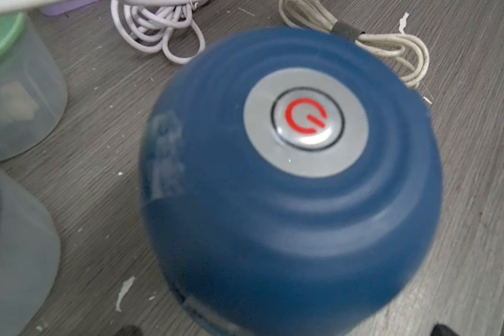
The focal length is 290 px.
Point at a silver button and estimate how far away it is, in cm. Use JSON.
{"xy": [307, 118], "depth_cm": 7.1}
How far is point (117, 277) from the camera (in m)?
0.151
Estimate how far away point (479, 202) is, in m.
0.204
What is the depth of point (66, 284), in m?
0.147
